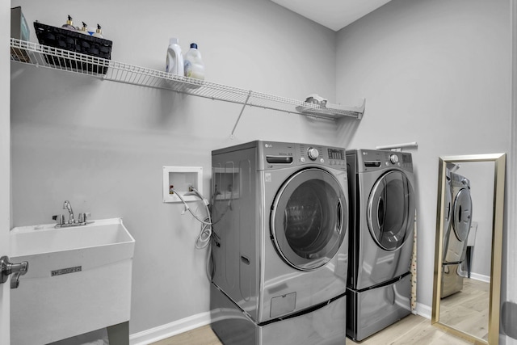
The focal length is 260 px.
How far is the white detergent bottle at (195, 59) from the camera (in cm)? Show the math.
Edge pixels: (193, 42), (195, 79)
True size ≈ 23.8 cm
Size in pixels = sqrt((195 - 193)^2 + (79 - 42)^2) = 37 px
Depth = focal length * true size / size in pixels = 260 * 23.8 / 37 = 167.2 cm
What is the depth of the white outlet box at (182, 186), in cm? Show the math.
Edge pixels: (162, 184), (202, 184)
True size ≈ 29.8 cm
Size in pixels = 202 - 162 = 40 px
Depth = focal length * true size / size in pixels = 260 * 29.8 / 40 = 193.7 cm
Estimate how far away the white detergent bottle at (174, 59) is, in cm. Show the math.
Edge pixels: (174, 37), (174, 75)
True size ≈ 23.7 cm
Size in pixels = 75 - 37 = 38 px
Depth = focal length * true size / size in pixels = 260 * 23.7 / 38 = 162.2 cm
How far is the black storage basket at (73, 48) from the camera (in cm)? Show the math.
Edge pixels: (37, 40), (111, 58)
True size ≈ 38.4 cm
Size in pixels = sqrt((111 - 37)^2 + (58 - 40)^2) = 76 px
Depth = focal length * true size / size in pixels = 260 * 38.4 / 76 = 131.4 cm
